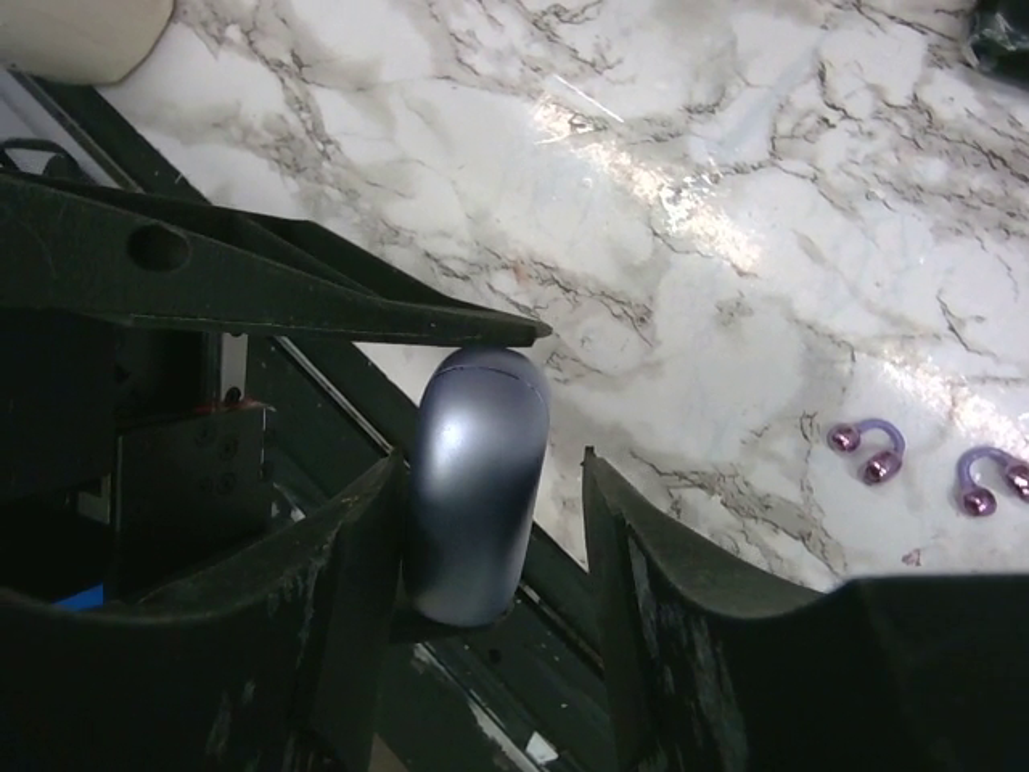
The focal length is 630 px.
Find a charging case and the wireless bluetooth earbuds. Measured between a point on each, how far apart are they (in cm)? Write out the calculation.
Charging case: pixel (475, 515), depth ≈ 12.1 cm
Wireless bluetooth earbuds: pixel (877, 470), depth ≈ 25.8 cm
Difference across the image ≈ 15.6 cm
Depth difference = 25.8 - 12.1 = 13.7 cm
Distance = √(difference across the image² + depth difference²) = √(15.6² + 13.7²) = 20.8 cm
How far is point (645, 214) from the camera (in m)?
0.30
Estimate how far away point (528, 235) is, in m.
0.32
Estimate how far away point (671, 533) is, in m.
0.10
